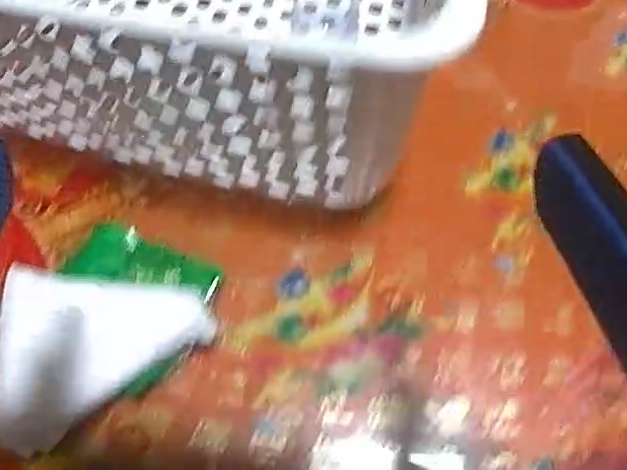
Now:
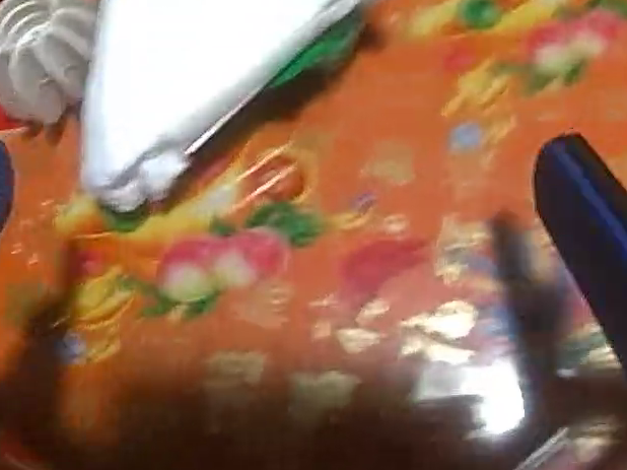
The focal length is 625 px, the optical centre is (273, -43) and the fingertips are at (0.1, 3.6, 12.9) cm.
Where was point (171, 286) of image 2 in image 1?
out of view
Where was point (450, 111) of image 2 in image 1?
[258, 404]
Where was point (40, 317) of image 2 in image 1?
out of view
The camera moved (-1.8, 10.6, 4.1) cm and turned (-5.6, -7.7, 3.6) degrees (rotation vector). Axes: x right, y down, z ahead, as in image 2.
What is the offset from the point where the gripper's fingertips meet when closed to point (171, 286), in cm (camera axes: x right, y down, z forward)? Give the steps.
In image 1: out of view, so can't triangulate
Depth by eye ≈ 14.2 cm
Right of the camera ≈ -2.6 cm
Down from the camera ≈ 8.4 cm
Offset = (right, down, depth) − fingertips = (-2.6, 8.4, 14.2) − (0.1, 3.6, 12.9) = (-2.7, 4.8, 1.3) cm
Between the fingers? no
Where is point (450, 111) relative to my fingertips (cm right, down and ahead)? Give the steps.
In image 1: (258, 404)
Lens distortion: too large to triangulate
Depth by eye ≈ 16.3 cm
Right of the camera ≈ 4.9 cm
Down from the camera ≈ 4.2 cm
Offset = (right, down, depth) − fingertips = (4.9, 4.2, 16.3) − (0.1, 3.6, 12.9) = (4.8, 0.6, 3.4) cm
Between the fingers? no
